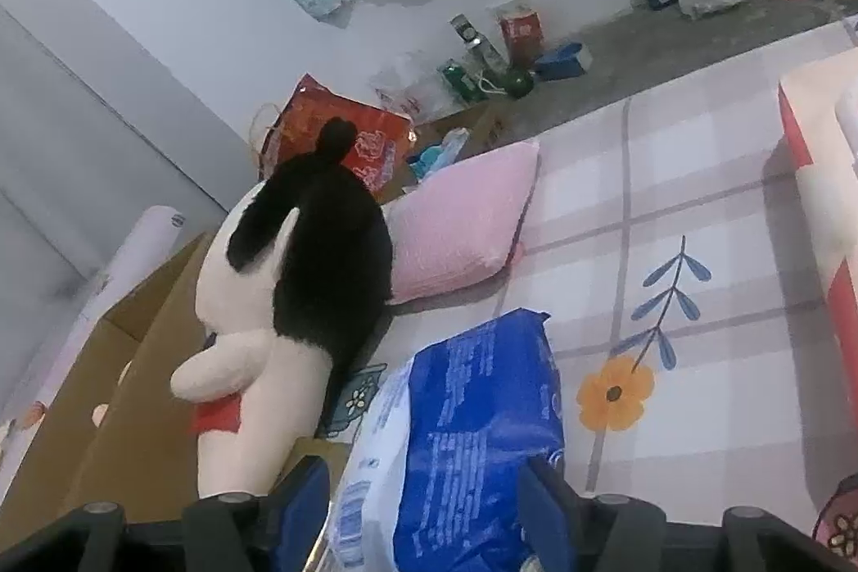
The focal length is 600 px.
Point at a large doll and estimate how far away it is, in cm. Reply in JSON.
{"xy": [291, 297], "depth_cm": 32.2}
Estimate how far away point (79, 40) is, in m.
1.157
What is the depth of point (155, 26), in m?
1.226
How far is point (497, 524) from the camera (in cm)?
19.3
